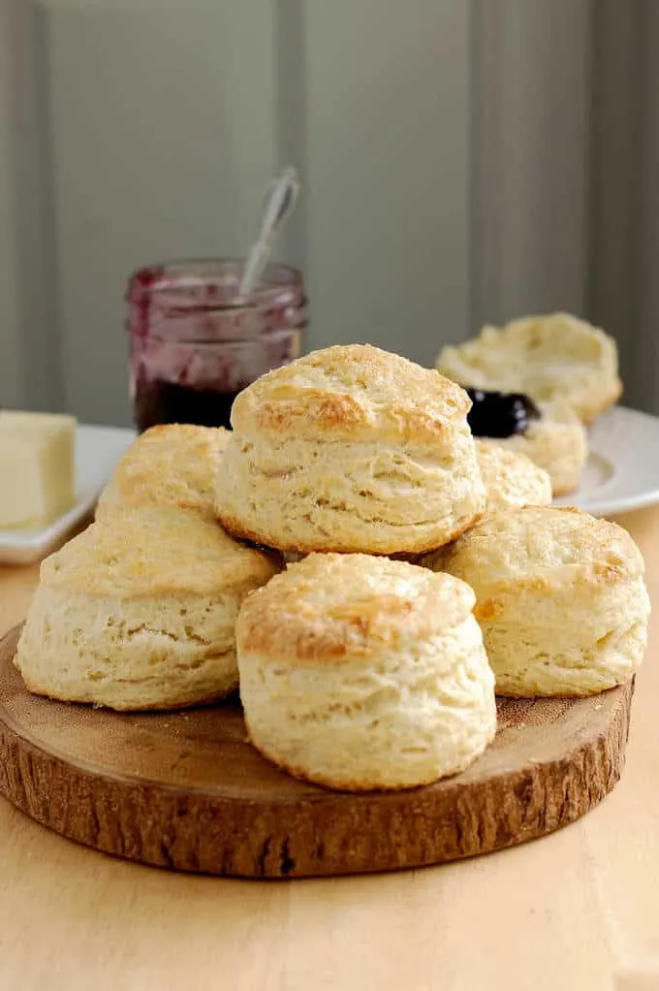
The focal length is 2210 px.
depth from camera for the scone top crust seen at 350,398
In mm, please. about 575 mm
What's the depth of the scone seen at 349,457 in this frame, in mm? about 573 mm
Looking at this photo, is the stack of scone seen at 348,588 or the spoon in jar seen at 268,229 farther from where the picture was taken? the spoon in jar
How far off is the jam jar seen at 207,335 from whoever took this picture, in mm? about 849 mm
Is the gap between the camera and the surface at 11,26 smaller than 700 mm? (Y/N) N
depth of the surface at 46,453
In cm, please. about 80.9 cm
